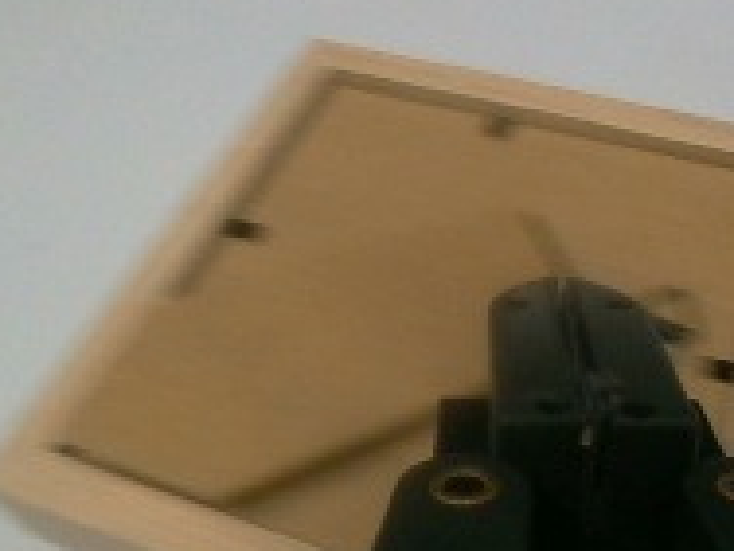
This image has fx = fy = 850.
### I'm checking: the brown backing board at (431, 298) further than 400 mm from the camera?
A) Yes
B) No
B

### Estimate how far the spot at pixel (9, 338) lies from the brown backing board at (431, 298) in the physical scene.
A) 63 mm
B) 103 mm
B

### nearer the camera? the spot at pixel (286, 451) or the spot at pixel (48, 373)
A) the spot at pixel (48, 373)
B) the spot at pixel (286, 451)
B

